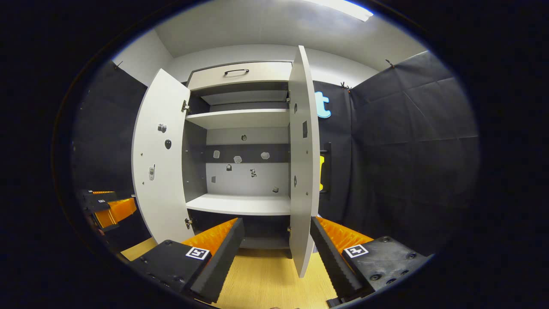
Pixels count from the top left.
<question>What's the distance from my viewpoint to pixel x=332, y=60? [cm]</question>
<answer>117.9 cm</answer>
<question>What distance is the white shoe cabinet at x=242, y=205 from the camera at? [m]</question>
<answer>0.554 m</answer>
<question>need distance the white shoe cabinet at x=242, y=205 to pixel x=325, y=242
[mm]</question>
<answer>525 mm</answer>
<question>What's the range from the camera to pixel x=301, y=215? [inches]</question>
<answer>12.2 in</answer>
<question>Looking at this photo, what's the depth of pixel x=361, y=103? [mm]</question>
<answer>1035 mm</answer>
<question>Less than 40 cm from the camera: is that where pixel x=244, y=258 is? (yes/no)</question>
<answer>no</answer>
